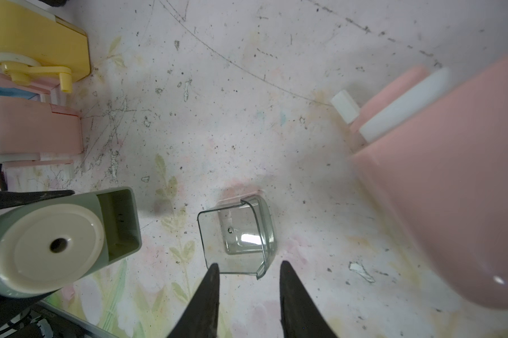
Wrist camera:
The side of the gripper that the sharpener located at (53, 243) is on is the left.
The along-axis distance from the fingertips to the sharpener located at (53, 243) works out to 24 mm.
